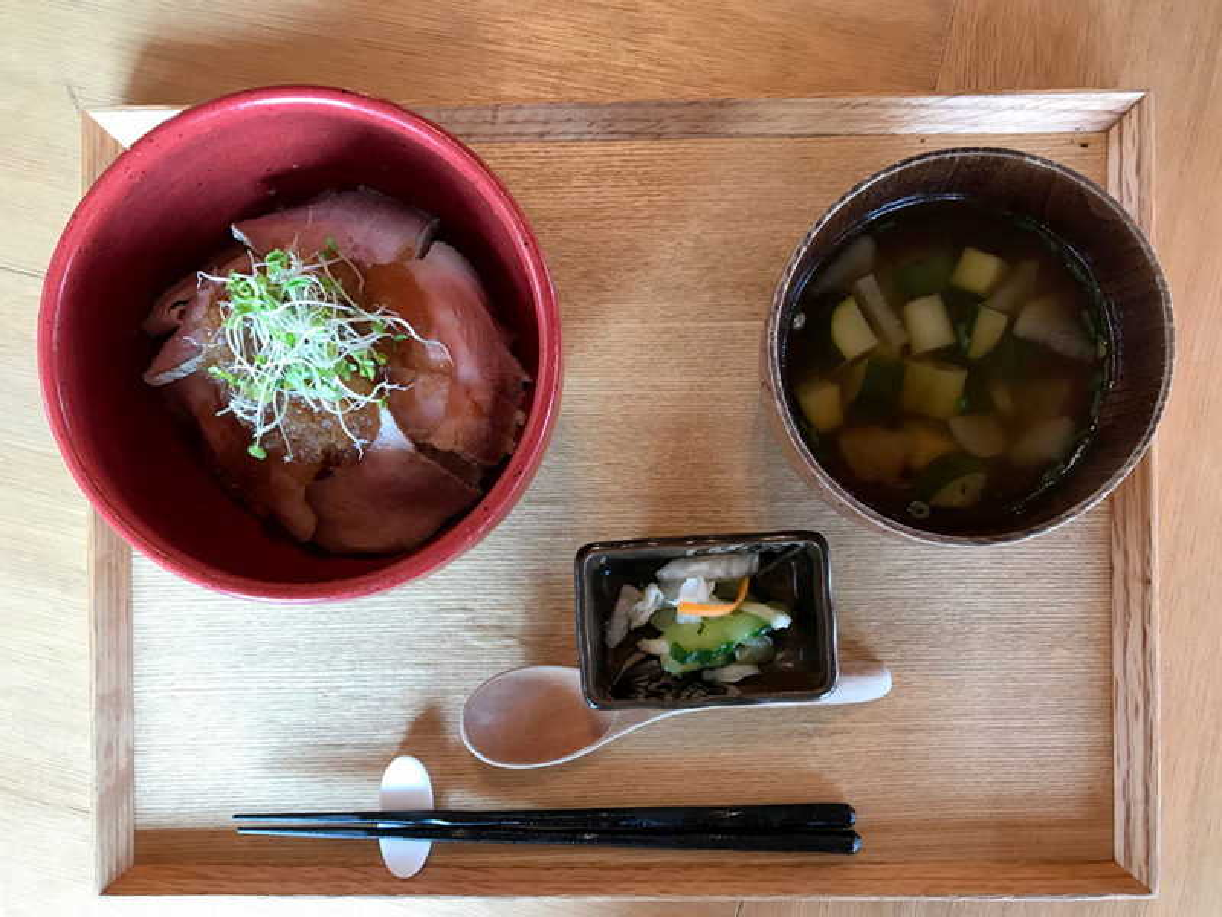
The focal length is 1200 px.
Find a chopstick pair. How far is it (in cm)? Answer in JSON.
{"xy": [587, 826], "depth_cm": 43.0}
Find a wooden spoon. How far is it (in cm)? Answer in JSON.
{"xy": [576, 726], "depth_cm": 43.3}
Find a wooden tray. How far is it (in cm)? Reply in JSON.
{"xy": [672, 459], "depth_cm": 44.0}
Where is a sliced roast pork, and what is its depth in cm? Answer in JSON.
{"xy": [393, 437], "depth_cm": 39.1}
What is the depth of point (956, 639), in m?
0.438
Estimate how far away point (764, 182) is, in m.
0.441
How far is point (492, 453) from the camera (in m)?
0.401
